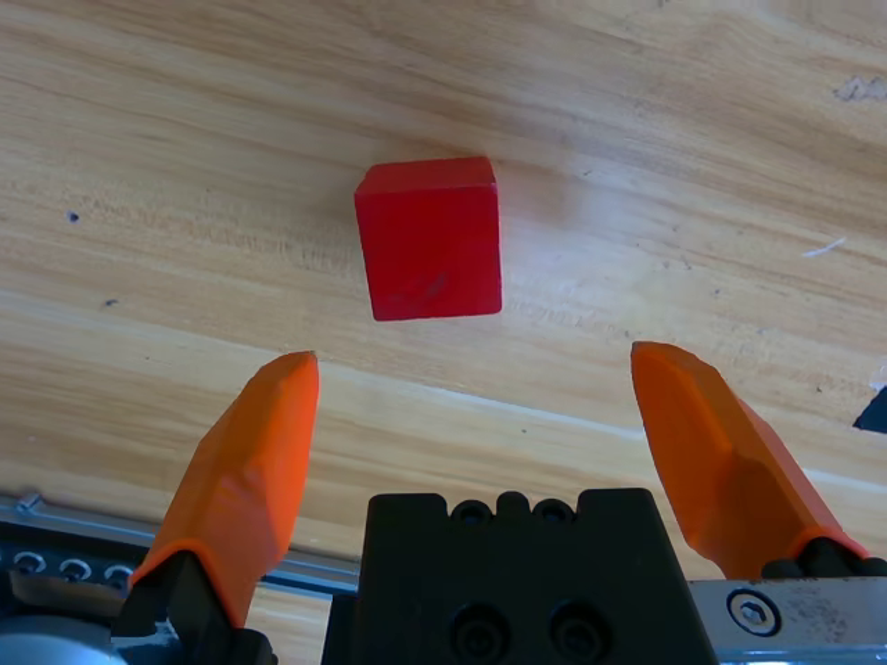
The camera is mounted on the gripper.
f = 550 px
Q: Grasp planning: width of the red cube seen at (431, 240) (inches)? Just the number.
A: 1.5
